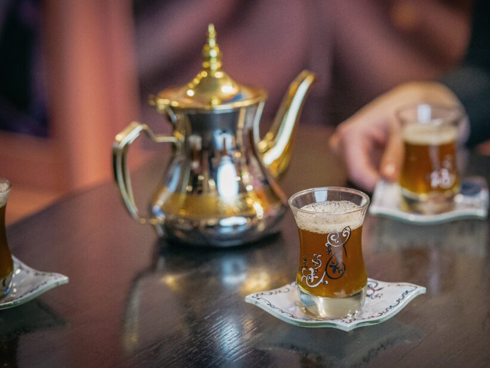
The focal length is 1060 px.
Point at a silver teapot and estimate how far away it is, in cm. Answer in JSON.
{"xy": [217, 158], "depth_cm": 86.9}
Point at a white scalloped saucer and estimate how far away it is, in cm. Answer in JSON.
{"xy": [367, 314], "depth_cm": 74.6}
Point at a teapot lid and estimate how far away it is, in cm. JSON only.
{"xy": [209, 86], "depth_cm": 86.8}
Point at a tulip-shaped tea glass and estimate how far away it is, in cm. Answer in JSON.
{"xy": [330, 250], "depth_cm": 75.6}
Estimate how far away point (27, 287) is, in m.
0.787
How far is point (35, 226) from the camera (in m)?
0.937
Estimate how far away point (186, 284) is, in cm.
82.0
